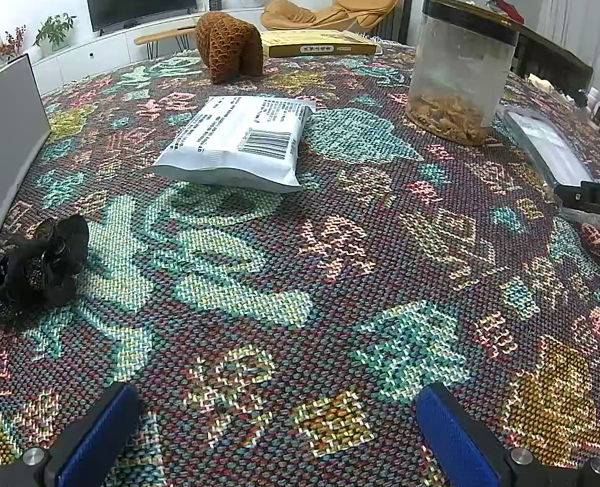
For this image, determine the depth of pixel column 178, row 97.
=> 11.5 inches
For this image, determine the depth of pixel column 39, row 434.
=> 3.1 inches
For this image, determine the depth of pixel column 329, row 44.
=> 16.4 inches
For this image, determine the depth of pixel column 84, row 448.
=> 2.3 inches
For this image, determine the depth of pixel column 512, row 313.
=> 5.1 inches
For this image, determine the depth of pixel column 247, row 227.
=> 6.2 inches
